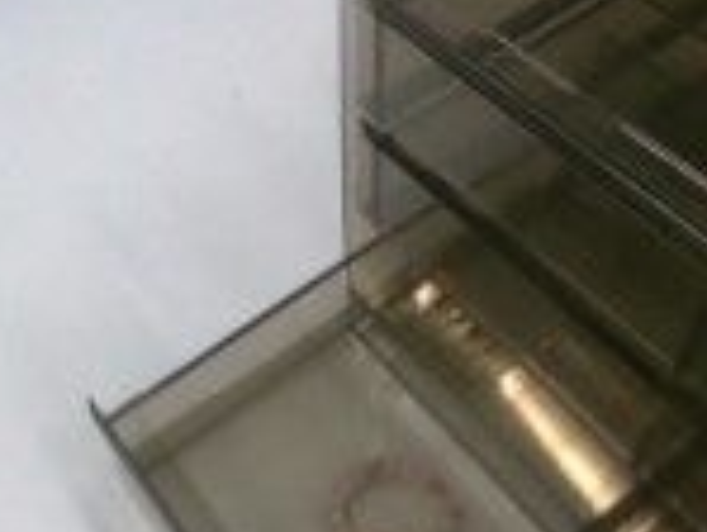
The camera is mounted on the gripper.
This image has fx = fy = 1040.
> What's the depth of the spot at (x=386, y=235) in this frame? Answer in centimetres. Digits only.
22
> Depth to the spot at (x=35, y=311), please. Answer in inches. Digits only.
10
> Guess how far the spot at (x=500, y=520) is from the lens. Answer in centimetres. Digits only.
23
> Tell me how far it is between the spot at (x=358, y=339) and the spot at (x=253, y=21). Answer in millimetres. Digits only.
128
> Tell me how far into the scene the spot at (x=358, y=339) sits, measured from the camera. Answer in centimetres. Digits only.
25
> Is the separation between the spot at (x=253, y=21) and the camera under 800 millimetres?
Yes
